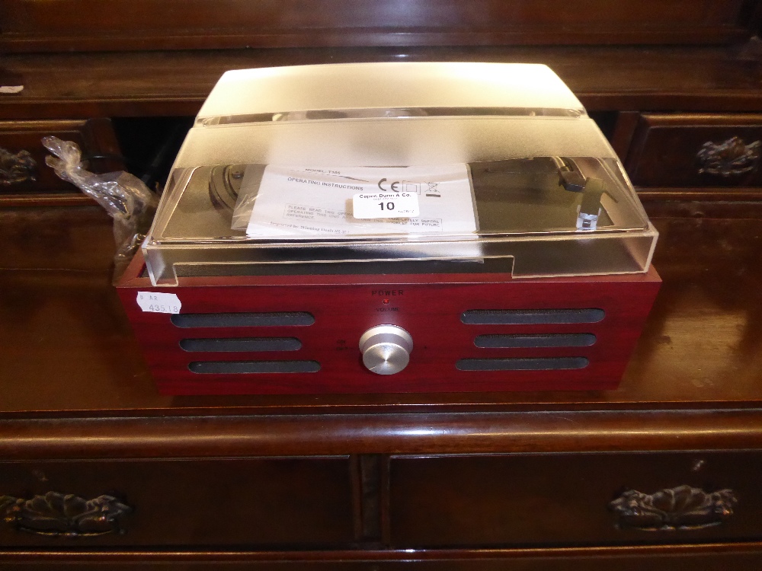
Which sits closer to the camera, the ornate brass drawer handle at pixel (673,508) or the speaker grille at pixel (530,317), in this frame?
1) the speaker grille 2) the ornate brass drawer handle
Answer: 1
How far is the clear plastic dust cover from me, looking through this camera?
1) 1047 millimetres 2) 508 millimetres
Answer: 2
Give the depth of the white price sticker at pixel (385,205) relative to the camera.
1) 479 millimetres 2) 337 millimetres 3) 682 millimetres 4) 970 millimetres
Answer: 1
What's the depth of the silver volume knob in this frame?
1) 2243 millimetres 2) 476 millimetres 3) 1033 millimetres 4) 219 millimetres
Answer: 2
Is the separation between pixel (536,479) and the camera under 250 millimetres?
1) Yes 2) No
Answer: 2
